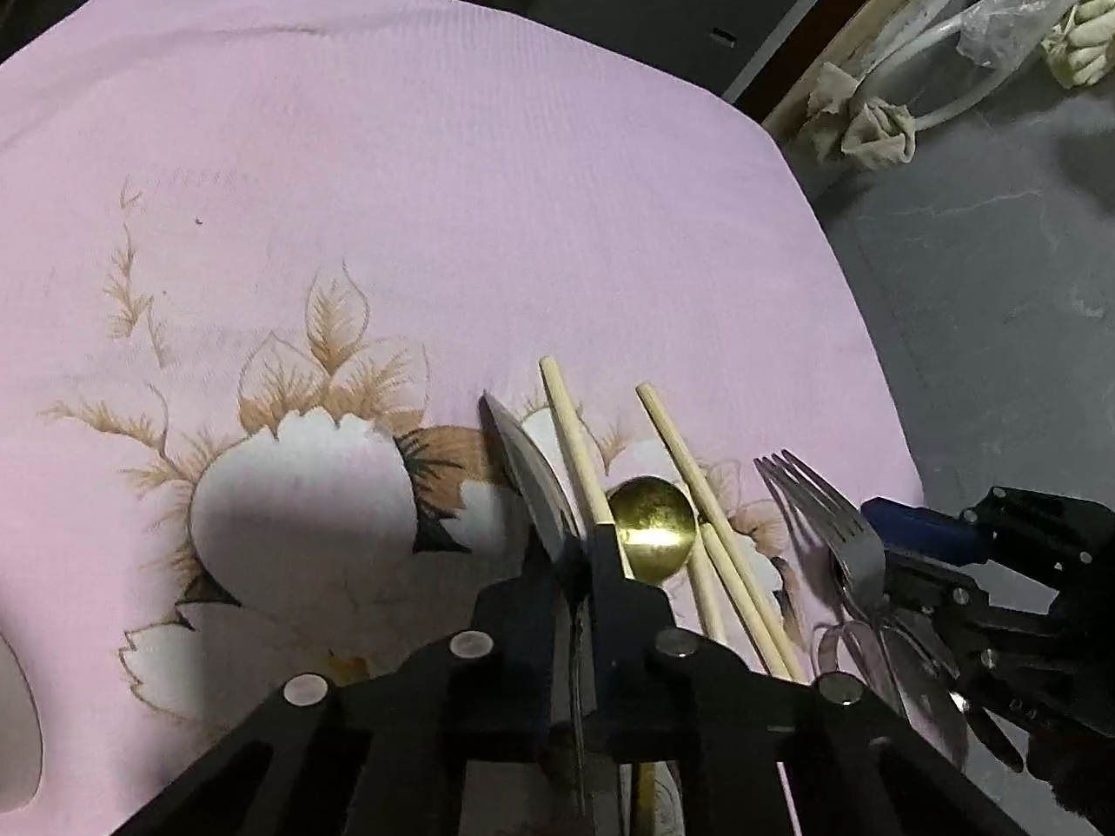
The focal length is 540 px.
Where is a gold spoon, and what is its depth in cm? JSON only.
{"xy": [657, 528], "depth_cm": 13.0}
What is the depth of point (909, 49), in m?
0.44
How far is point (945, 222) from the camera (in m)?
0.57
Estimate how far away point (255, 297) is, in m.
0.12
